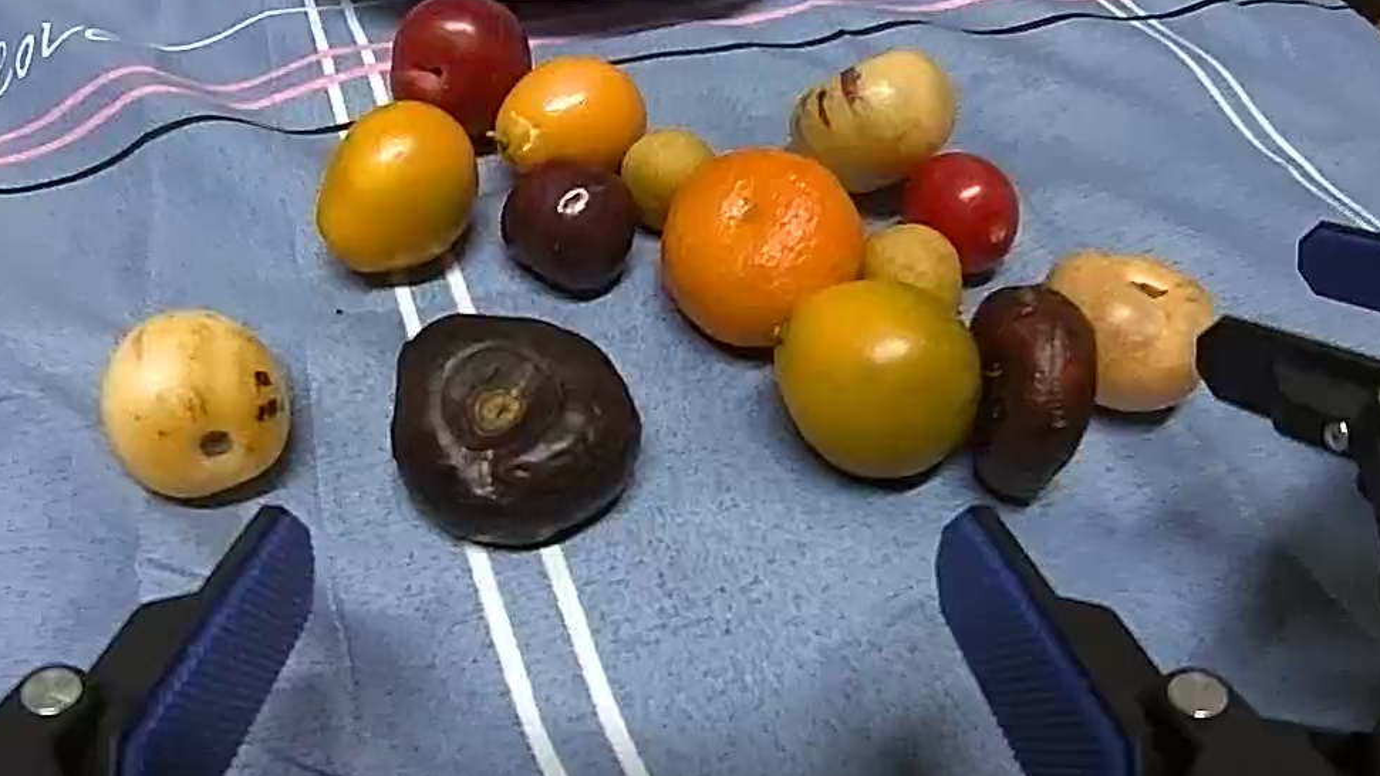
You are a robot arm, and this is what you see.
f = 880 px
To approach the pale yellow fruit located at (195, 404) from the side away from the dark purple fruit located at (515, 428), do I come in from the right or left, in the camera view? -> left
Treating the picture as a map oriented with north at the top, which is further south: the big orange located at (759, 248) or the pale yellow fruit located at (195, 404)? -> the pale yellow fruit
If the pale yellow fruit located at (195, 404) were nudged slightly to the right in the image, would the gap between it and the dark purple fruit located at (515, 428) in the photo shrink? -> yes
